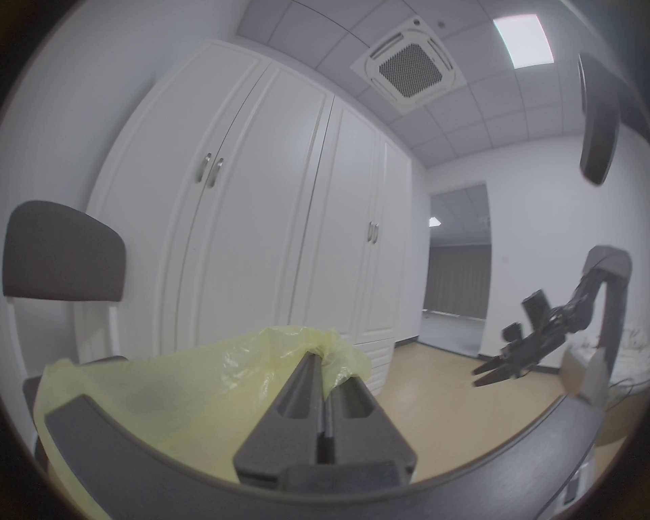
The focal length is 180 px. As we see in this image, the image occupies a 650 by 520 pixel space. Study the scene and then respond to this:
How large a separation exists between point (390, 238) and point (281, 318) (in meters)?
0.770

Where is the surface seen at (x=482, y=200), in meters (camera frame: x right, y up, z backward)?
(3.464, 1.324, -2.915)

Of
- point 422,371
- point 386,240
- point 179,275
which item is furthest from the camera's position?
point 422,371

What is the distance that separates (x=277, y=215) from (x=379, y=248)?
0.592 meters

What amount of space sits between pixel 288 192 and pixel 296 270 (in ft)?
1.013

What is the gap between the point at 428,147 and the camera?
2156 mm

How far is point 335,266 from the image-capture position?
2.581 ft

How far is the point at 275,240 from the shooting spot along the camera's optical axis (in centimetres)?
62.8

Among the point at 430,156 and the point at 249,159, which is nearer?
the point at 249,159

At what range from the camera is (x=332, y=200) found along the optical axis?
77.1cm

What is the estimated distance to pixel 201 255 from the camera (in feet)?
1.591

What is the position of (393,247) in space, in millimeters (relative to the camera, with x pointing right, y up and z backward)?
(429, 85, -1046)

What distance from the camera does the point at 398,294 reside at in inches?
42.92

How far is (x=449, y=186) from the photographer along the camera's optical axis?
2.301 meters

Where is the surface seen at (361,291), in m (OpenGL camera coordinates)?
(0.188, -0.158, -0.884)

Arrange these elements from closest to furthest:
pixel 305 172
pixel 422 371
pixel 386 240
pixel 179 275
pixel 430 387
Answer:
1. pixel 179 275
2. pixel 305 172
3. pixel 386 240
4. pixel 430 387
5. pixel 422 371

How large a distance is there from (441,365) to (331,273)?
1.817 meters

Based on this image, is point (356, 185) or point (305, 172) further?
point (356, 185)

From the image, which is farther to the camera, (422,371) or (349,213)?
(422,371)

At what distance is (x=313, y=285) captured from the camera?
0.722 m

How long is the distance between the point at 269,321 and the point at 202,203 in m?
0.468

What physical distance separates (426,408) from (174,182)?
1.743 metres

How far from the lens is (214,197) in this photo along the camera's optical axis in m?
0.501
